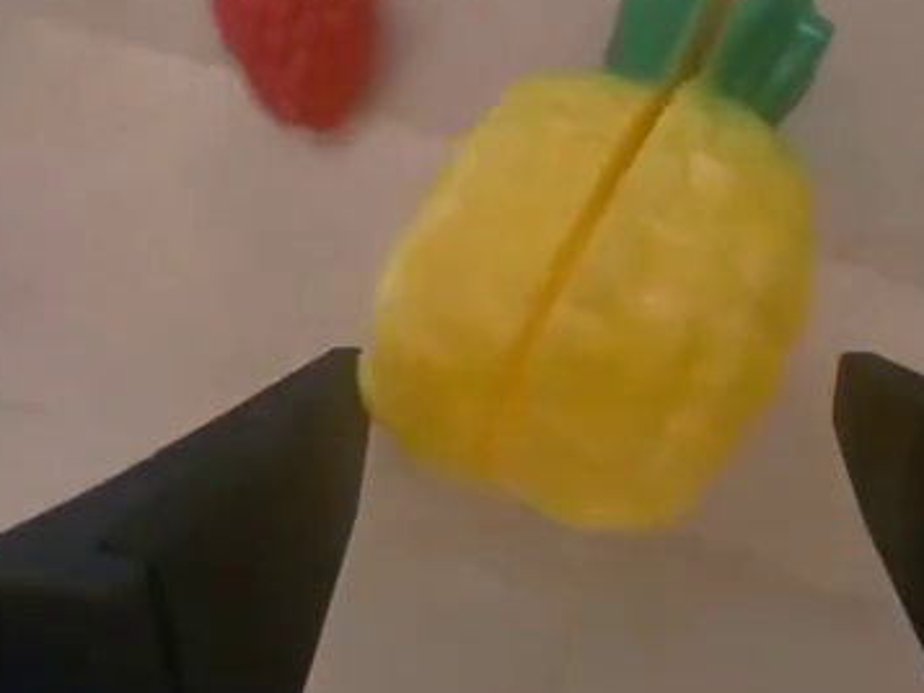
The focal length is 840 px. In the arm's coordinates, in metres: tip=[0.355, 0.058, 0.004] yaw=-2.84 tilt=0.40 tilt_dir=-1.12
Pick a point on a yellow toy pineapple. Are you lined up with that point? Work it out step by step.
Yellow toy pineapple: pixel (588, 329)
Where the gripper would land: (619, 379)
Error right in the image: about -0.004 m
Error up in the image: about 0.008 m
Image right, in the arm's axes = (cos(yaw), sin(yaw)) = (cos(-2.84), sin(-2.84)) = (-0.955, -0.297)
Image up, in the arm's axes = (-sin(yaw), cos(yaw)) = (0.297, -0.955)
Move = error right * image right + error up * image up = -0.004 * (-0.955, -0.297) + 0.008 * (0.297, -0.955) = (0.006, -0.006) m
Target = tip + move = (0.355, 0.058) + (0.006, -0.006) = (0.361, 0.052) m
Length of the move = sqrt(0.006^2 + (-0.006)^2) = 0.008 m
Lined up (within 0.02 m)? 0.008 < 0.02, so yes
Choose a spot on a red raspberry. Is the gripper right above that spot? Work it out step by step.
Red raspberry: pixel (293, 27)
Where the gripper would land: (619, 379)
Error right in the image: about -0.045 m
Error up in the image: about 0.048 m
Image right, in the arm's axes = (cos(yaw), sin(yaw)) = (cos(-2.84), sin(-2.84)) = (-0.955, -0.297)
Image up, in the arm's axes = (-sin(yaw), cos(yaw)) = (0.297, -0.955)
Move = error right * image right + error up * image up = -0.045 * (-0.955, -0.297) + 0.048 * (0.297, -0.955) = (0.057, -0.032) m
Target = tip + move = (0.355, 0.058) + (0.057, -0.032) = (0.412, 0.026) m
Length of the move = sqrt(0.057^2 + (-0.032)^2) = 0.065 m
Lined up (within 0.02 m)? 0.065 >= 0.02, so no
